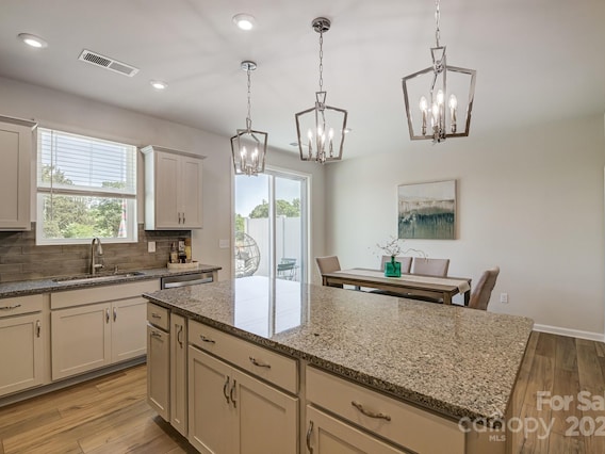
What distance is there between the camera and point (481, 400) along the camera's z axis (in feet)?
2.97

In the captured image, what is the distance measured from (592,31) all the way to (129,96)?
391cm

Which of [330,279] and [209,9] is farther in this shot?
[330,279]

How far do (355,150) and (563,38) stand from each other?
3464 millimetres

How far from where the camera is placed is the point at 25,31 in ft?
7.32

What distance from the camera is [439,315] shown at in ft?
5.85

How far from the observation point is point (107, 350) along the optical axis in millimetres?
3038

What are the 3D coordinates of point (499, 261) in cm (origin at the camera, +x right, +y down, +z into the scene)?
(278, 49, 458)

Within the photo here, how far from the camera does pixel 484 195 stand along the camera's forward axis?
4704 millimetres

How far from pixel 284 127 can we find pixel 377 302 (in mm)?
2955

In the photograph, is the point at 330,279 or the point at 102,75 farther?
the point at 330,279

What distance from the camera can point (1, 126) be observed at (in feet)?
8.73

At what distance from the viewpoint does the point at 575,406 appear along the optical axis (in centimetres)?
252

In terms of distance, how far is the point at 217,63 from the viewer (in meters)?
2.67

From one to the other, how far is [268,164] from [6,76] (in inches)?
128

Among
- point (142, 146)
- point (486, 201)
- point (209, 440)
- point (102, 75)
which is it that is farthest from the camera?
point (486, 201)

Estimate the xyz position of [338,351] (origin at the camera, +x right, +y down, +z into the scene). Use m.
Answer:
(0.14, 0.49, 1.28)

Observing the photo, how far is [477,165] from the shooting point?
476cm

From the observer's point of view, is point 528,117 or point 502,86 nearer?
point 502,86

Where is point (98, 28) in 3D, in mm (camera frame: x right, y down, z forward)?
(-1372, -1337, 2209)

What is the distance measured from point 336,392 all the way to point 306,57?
7.75 feet

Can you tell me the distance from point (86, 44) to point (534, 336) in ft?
18.1

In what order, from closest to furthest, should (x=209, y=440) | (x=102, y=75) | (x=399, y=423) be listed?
(x=399, y=423) < (x=209, y=440) < (x=102, y=75)
